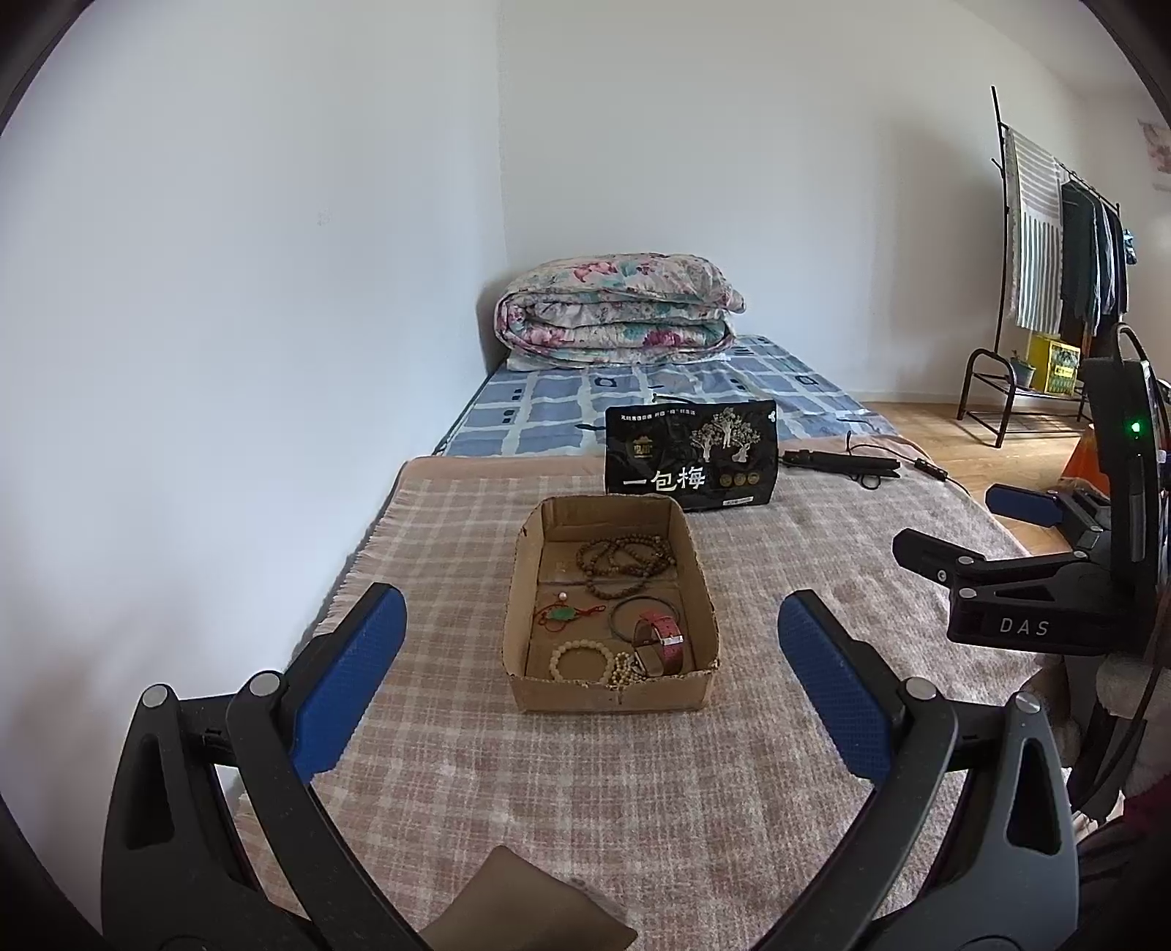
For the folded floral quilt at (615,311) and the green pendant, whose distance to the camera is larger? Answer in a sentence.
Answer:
Of the pair the folded floral quilt and the green pendant, the one farther out is the folded floral quilt.
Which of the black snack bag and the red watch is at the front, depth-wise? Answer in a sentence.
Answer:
Of the two, the black snack bag and the red watch, the one nearest the camera is the red watch.
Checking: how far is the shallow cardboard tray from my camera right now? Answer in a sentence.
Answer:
The distance between the lens and the shallow cardboard tray is 30.8 cm.
